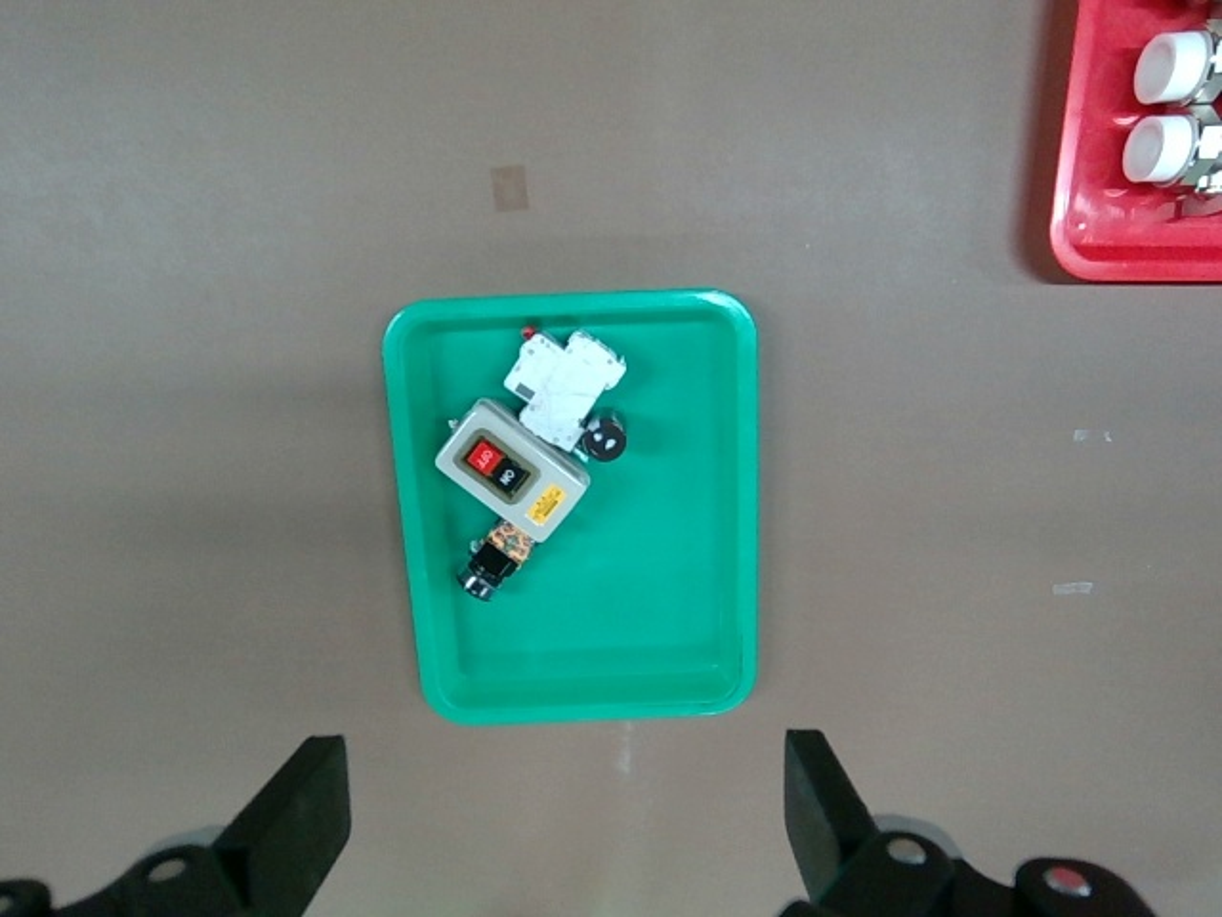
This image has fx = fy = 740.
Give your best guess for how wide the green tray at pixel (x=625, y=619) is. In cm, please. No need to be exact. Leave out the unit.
26
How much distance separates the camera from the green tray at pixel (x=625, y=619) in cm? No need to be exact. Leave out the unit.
60
